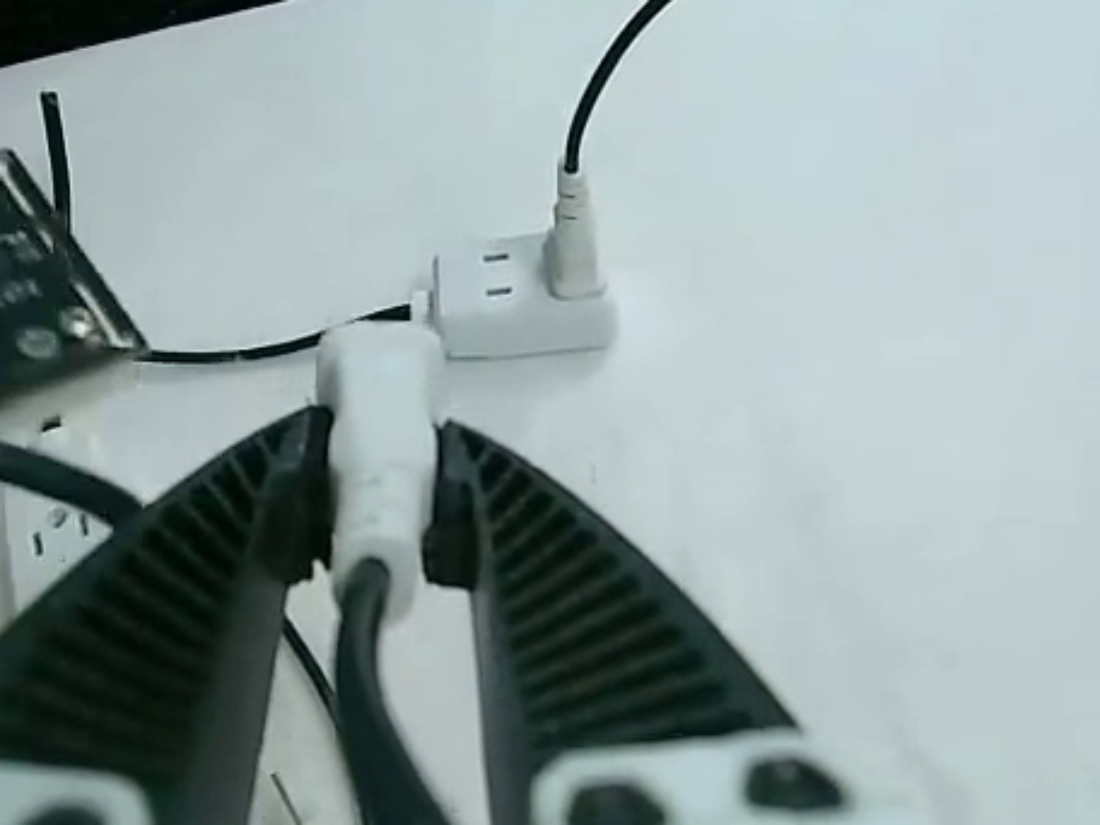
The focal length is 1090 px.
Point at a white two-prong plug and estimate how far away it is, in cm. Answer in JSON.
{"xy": [512, 297], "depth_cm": 29.0}
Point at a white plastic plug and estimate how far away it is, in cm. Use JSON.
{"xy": [377, 370], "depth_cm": 13.9}
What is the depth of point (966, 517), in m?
0.250
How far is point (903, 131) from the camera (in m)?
0.322
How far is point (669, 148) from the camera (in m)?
0.336
